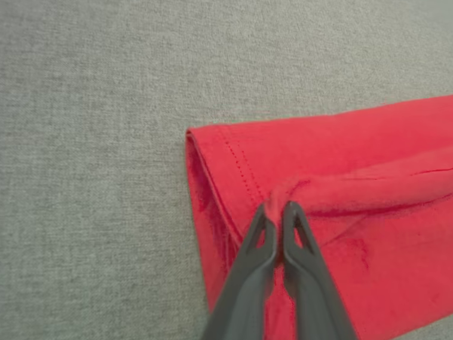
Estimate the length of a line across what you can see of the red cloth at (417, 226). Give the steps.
True size ≈ 14.4 cm
Edge pixels: (401, 102), (430, 322)
Apparent size = √((430 − 401)² + (322 − 102)²) = 222 px
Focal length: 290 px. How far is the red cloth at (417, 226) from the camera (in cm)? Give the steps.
Distance from the camera = focal length × true size ÷ apparent size = 290 × 14.4 ÷ 222 = 18.8 cm
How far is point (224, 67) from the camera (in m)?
0.172
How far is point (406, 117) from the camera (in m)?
0.198
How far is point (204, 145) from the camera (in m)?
0.137
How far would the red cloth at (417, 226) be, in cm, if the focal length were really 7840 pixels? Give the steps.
Distance from the camera = focal length × true size ÷ apparent size = 7840 × 14.4 ÷ 222 = 508.5 cm
